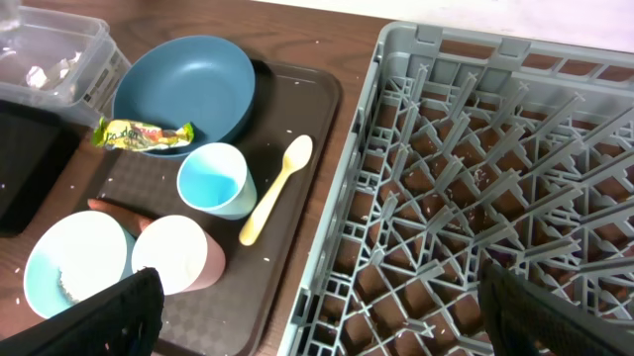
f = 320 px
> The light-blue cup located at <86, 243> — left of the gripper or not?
Yep
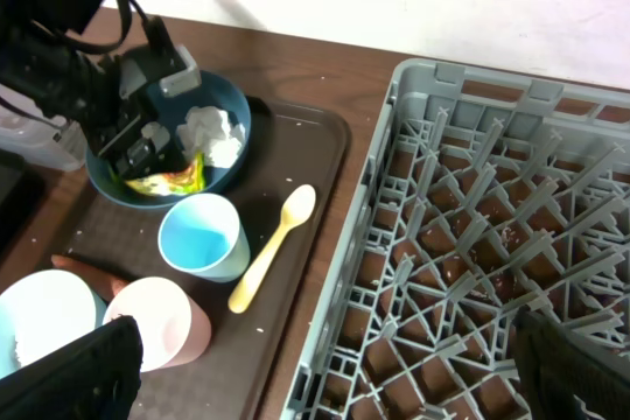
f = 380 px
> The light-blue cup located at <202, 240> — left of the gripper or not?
Yep
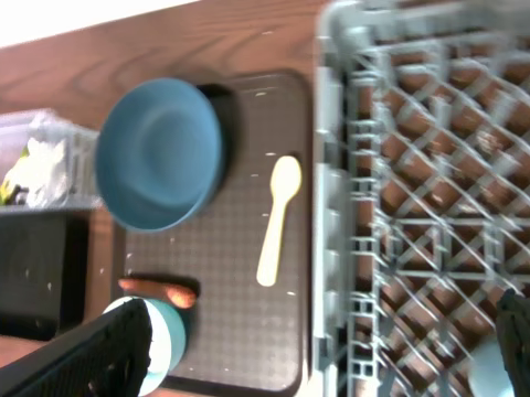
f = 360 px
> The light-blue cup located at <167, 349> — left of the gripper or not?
Yep
